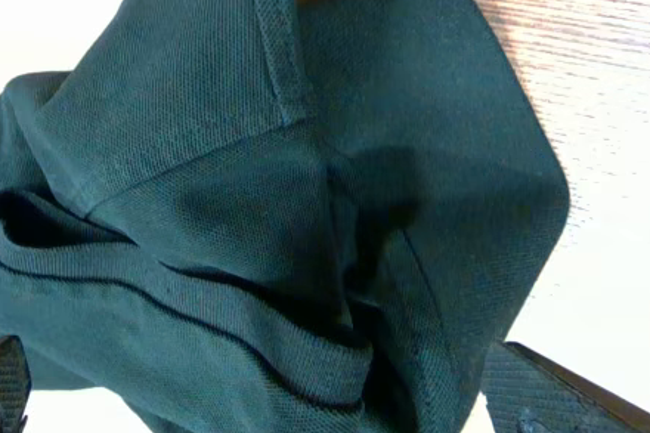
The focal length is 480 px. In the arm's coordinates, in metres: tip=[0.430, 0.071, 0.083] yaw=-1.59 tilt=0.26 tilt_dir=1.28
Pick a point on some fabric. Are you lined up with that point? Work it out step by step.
Fabric: at (245, 210)
Spot straight below the gripper: (308, 251)
Offset right in the image ~ -0.017 m
Offset up in the image ~ 0.013 m
Image right, in the arm's axes = (cos(yaw), sin(yaw)) = (cos(-1.59), sin(-1.59)) = (-0.019, -1.000)
Image up, in the arm's axes = (-sin(yaw), cos(yaw)) = (1.000, -0.019)
Move = offset right * image right + offset up * image up = -0.017 * (-0.019, -1.000) + 0.013 * (1.000, -0.019) = (0.013, 0.017) m
New position = tip + move = (0.430, 0.071) + (0.013, 0.017) = (0.443, 0.088) m
Distance to move = sqrt(0.013**2 + 0.017**2) = 0.021 m
Lined up (within 0.02 m)? 0.021 >= 0.02, so no
